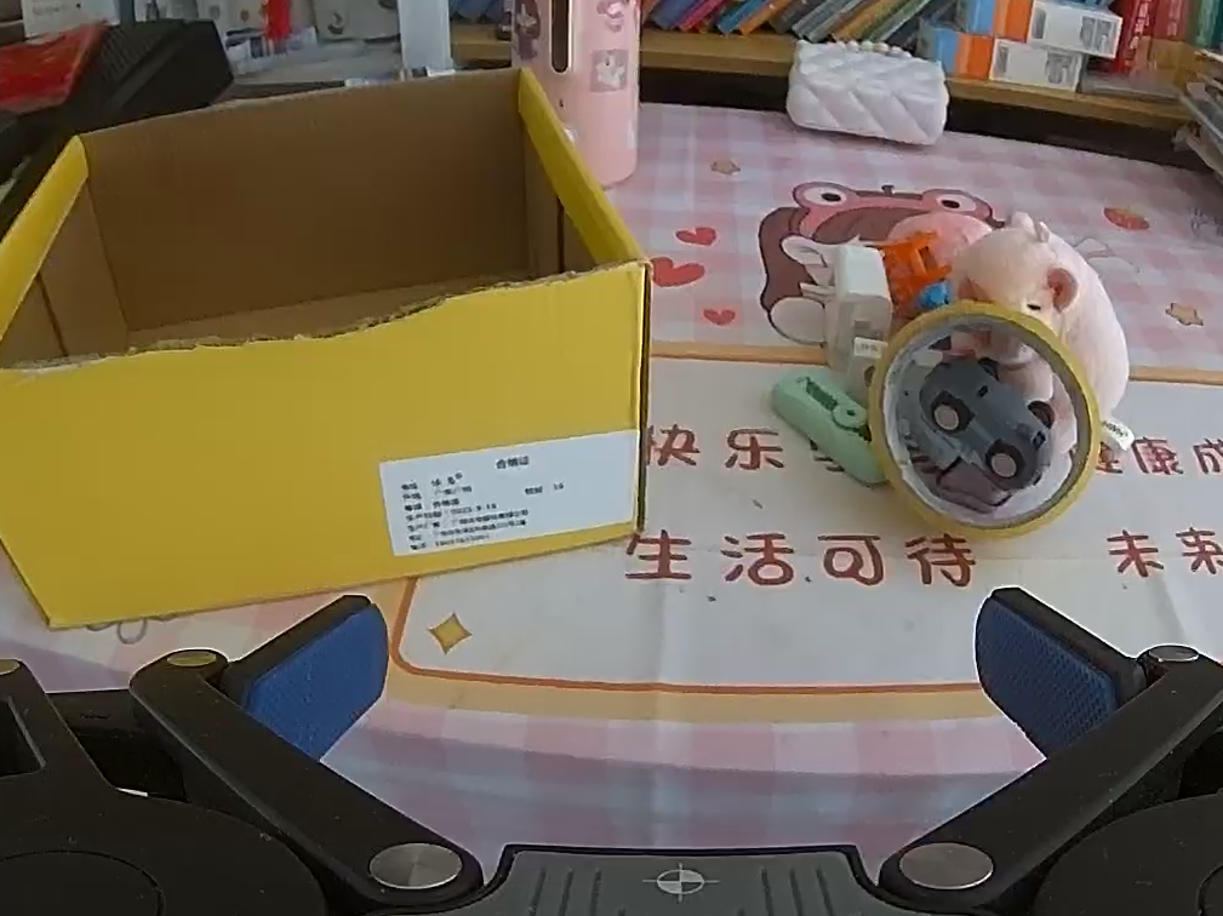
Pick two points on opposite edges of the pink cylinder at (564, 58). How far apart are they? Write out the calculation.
Actual span: about 8.1 cm
Endpoints: (513, 58), (639, 60)
Span in the image = sqrt((639 - 513)^2 + (60 - 58)^2) = 126 px
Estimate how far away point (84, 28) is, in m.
0.72
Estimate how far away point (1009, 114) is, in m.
0.75
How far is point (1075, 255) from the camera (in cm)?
36.2
